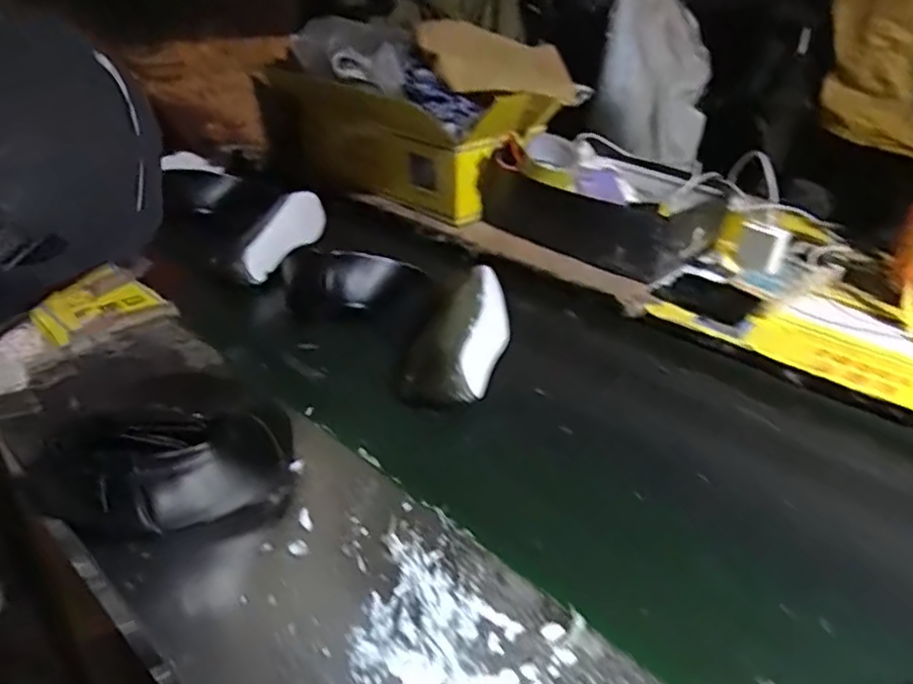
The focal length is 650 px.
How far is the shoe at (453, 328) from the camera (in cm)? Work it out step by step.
Opposite edges: (490, 266), (424, 406)
Physical span across the view: about 18.1 cm
Span in pixels = sqrt((490 - 424)^2 + (406 - 266)^2) = 155 px
Depth = focal length * physical span / span in pixels = 650 * 18.1 / 155 = 75.9 cm
